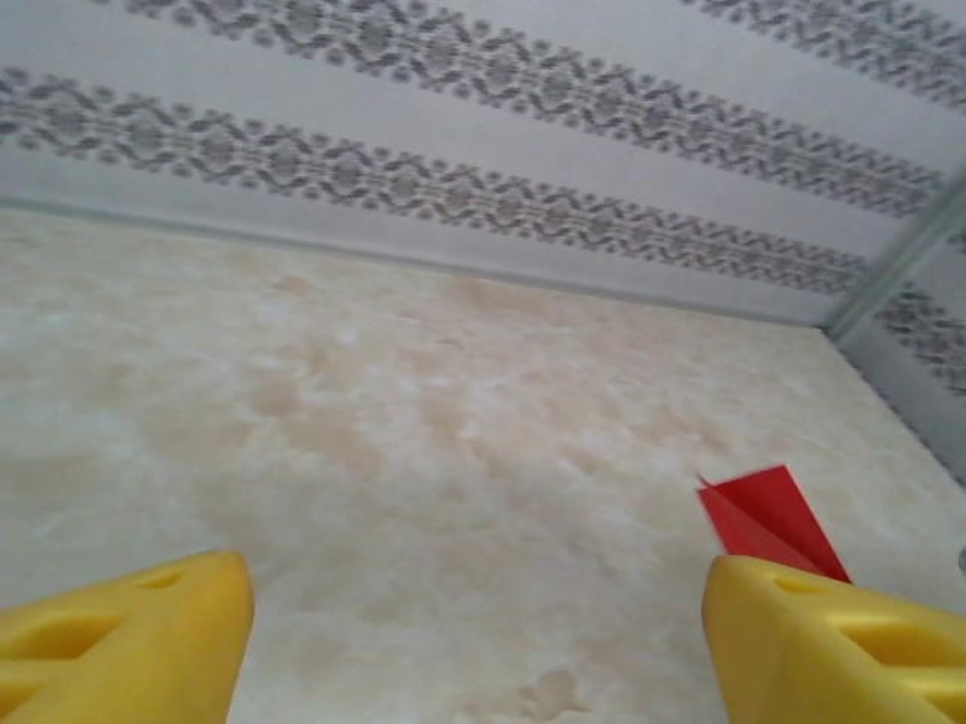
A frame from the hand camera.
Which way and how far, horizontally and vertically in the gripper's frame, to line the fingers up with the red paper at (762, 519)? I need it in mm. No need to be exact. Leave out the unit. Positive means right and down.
149, 135

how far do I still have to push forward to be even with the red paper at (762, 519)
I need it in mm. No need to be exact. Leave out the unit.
174

